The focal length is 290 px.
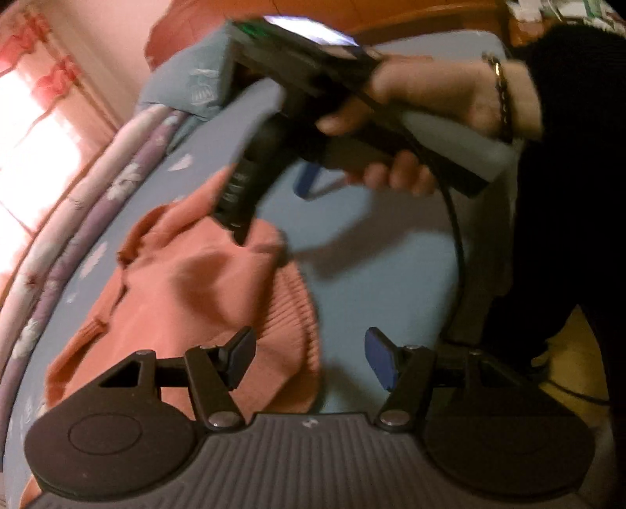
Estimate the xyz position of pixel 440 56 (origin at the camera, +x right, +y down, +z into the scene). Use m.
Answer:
(0.247, -0.393, 0.407)

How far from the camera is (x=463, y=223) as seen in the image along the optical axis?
7.85 inches

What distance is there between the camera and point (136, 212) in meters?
0.689

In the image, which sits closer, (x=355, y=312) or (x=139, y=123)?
(x=355, y=312)

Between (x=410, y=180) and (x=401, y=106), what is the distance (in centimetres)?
4.8

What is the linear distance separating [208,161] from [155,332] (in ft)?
1.366

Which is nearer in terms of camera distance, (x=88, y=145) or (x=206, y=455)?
(x=206, y=455)

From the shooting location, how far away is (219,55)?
2.726 ft

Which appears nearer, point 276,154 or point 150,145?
point 276,154

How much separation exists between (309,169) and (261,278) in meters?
0.120

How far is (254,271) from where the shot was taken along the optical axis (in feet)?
0.812

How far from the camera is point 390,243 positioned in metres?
0.223

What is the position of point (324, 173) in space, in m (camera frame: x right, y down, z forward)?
(0.017, -0.105, 0.326)

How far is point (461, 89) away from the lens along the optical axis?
0.379 ft

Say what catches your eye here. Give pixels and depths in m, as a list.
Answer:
- sweater [188, 298]: 0.212 m

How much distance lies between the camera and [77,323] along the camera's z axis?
0.490m

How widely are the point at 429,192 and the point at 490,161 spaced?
47 mm

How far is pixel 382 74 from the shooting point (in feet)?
0.408
